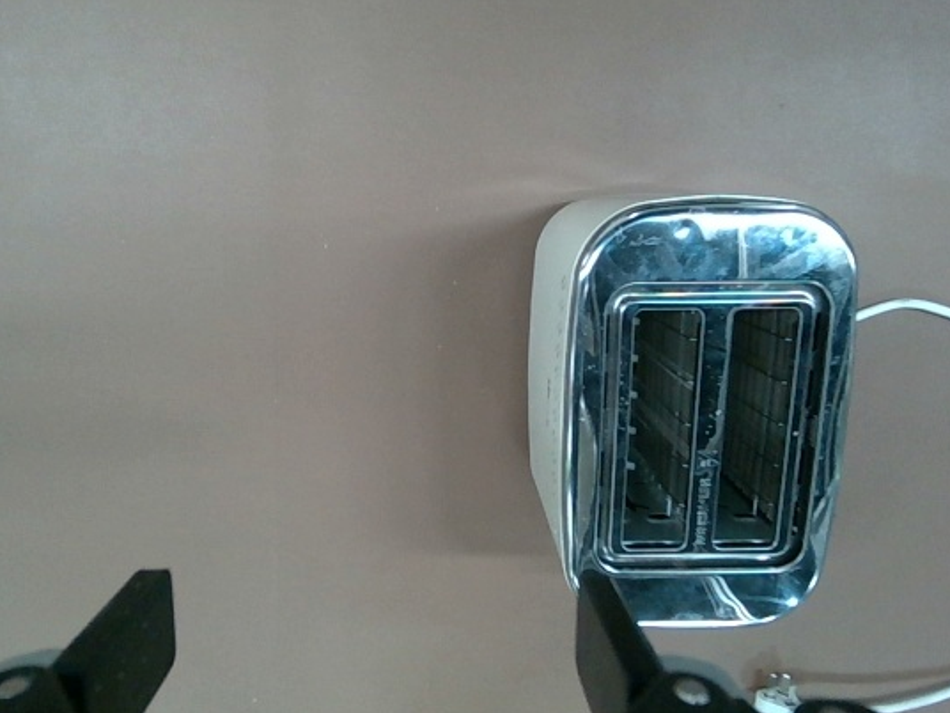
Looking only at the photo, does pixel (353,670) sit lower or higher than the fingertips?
lower

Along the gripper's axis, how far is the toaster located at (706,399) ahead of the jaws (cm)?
about 20.9 centimetres

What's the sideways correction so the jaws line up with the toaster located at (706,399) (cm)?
right by 16.5 centimetres

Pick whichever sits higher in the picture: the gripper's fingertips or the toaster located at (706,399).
the toaster located at (706,399)

